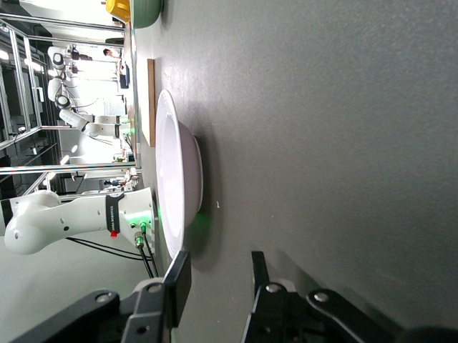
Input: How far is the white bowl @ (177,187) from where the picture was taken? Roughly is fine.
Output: 413 millimetres
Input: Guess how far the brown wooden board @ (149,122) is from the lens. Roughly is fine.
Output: 770 millimetres
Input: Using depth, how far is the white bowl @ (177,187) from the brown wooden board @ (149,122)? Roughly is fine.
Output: 418 millimetres
